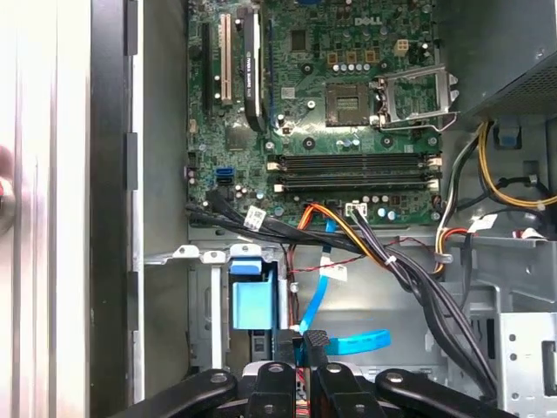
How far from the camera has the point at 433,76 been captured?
324 mm

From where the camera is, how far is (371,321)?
344mm

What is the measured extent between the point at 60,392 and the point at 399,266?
14.43 inches

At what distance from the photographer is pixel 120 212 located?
18.3 cm

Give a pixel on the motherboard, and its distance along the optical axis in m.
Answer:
(348, 87), 0.335 m

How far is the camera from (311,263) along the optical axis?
304mm

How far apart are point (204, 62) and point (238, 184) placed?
0.127 m

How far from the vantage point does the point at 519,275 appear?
217 mm

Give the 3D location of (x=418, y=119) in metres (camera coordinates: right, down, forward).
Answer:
(0.132, -0.087, 0.320)

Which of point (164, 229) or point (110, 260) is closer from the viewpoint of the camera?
point (110, 260)

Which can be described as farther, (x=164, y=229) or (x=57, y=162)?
(x=57, y=162)

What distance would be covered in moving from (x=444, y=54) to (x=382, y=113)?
0.271 feet

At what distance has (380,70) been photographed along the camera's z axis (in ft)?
1.099

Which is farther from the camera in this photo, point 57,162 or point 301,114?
point 57,162

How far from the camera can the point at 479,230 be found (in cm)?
25.8

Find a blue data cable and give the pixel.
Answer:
(348, 342)

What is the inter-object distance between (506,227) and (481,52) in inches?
6.15

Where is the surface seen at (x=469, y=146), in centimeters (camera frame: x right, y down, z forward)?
(17.9, -6.1, 31.8)

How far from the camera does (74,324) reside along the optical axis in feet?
1.185
